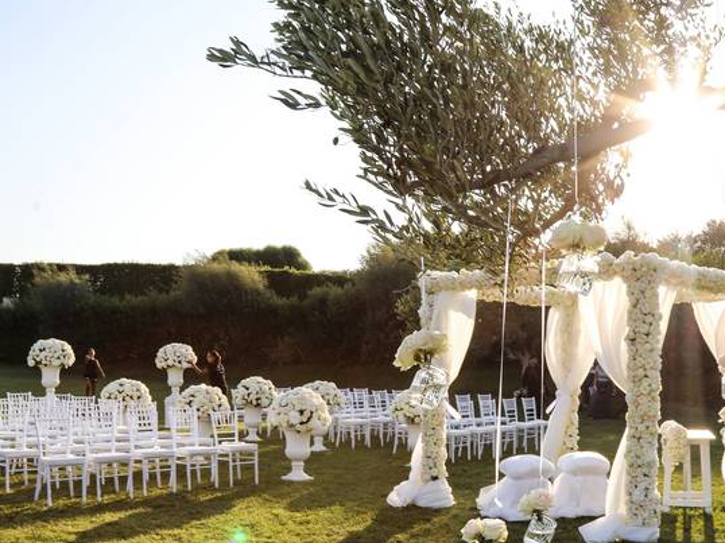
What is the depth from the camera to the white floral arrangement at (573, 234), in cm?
277.7
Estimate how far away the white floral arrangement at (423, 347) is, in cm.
391.4
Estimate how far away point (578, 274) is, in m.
2.816
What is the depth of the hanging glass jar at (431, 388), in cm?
367.0
